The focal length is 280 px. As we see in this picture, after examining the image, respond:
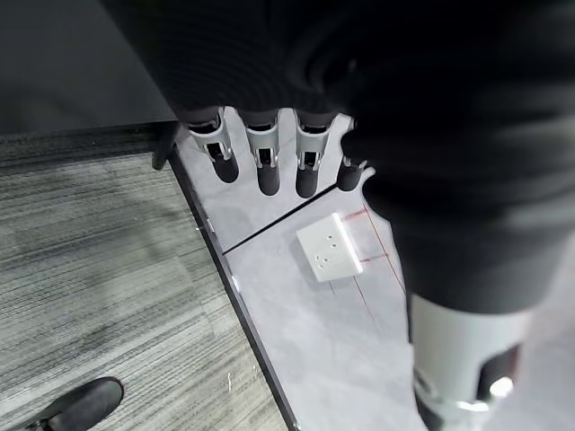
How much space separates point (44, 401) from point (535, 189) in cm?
66.0

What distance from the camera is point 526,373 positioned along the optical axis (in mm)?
256

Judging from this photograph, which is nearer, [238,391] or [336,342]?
[336,342]

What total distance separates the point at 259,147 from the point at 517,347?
5.27 inches

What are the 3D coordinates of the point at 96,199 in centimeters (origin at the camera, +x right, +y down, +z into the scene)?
(-40.2, -6.7, 57.7)

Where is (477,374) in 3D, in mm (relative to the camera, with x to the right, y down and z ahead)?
(53, 41, 82)

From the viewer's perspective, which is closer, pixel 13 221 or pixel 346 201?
pixel 346 201

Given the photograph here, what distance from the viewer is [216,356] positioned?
2.023 feet

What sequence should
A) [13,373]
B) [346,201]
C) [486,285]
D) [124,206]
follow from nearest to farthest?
[486,285] < [346,201] < [13,373] < [124,206]

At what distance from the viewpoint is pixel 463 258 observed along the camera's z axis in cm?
6.5

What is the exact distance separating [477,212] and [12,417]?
66.2 centimetres

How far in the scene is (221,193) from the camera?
562mm

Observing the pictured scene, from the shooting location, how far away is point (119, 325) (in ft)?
1.760

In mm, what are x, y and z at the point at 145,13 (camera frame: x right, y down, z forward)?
(-32, -47, 60)

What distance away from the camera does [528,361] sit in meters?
0.251

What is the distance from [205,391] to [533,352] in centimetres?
56.4

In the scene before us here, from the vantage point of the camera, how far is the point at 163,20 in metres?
0.061

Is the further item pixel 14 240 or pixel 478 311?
pixel 14 240

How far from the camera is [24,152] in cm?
52.9

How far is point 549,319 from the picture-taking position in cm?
23.1

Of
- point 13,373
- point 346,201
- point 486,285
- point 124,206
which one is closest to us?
point 486,285

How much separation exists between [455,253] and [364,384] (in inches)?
16.73

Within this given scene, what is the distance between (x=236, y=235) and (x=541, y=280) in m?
0.533
